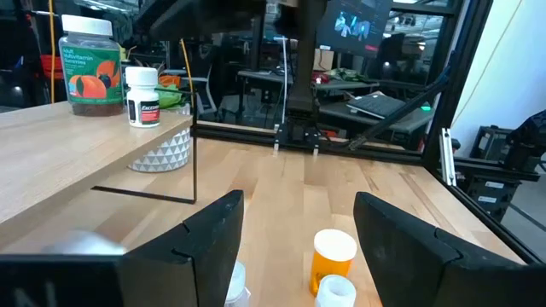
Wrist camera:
Question: Would you agree or disagree that, from the camera's view, the small white bottle at column 142, row 95 is not on the gripper's left? Format: JSON
Answer: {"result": "disagree"}

Question: If you stood in front of the camera, facing it, which way, left or right, would you turn your head to look straight at the small white bottle at column 142, row 95? Format: JSON
Answer: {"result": "right"}

